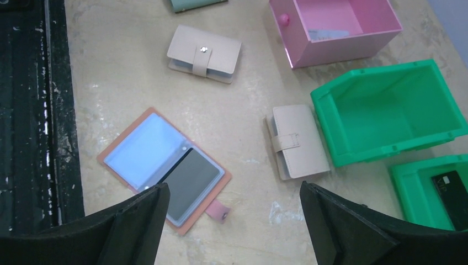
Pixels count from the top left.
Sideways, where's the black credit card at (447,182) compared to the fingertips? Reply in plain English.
With respect to the gripper tips, the lateral displacement of the black credit card at (447,182) is 13.4 in to the right.
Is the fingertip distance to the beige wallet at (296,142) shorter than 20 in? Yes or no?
yes
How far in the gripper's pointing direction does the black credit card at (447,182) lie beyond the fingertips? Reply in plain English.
Moving straight along its axis, the tool tip reaches the level of the black credit card at (447,182) after 5.6 in.
